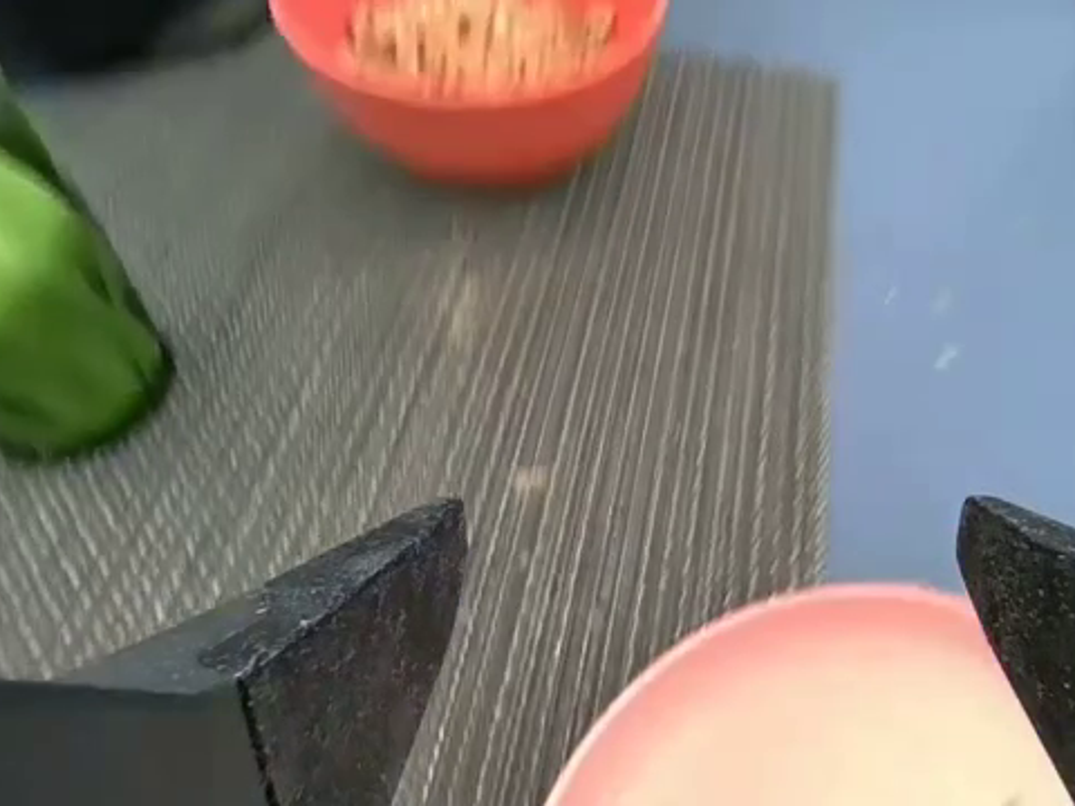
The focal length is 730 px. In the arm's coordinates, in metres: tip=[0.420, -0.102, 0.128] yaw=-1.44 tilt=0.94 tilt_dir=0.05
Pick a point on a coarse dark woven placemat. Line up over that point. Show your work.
Coarse dark woven placemat: at (540, 354)
Where the gripper would land: (644, 694)
Offset right in the image: about -0.038 m
Offset up in the image: about 0.122 m
Image right, in the arm's axes = (cos(yaw), sin(yaw)) = (cos(-1.44), sin(-1.44)) = (0.130, -0.991)
Image up, in the arm's axes = (-sin(yaw), cos(yaw)) = (0.991, 0.130)
Move = offset right * image right + offset up * image up = -0.038 * (0.130, -0.991) + 0.122 * (0.991, 0.130) = (0.116, 0.054) m
Goal = tip + move = (0.420, -0.102) + (0.116, 0.054) = (0.536, -0.048) m
Length of the move = sqrt(0.116^2 + 0.054^2) = 0.128 m
Lined up to begin with (within 0.02 m)? 0.128 >= 0.02, so no
